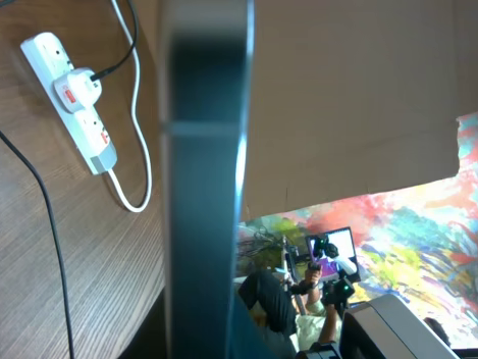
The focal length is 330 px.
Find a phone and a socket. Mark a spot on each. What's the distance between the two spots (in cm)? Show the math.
Phone: pixel (205, 153), depth ≈ 4.6 cm
Socket: pixel (94, 136), depth ≈ 48.4 cm
Gap in the image plane ≈ 16.8 cm
Depth gap = 48.4 − 4.6 = 43.8 cm
Distance = √(gap in the image plane² + depth gap²) = √(16.8² + 43.8²) = 46.9 cm
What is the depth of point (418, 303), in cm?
262.8
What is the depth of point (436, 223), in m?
2.373
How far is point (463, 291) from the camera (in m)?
2.552
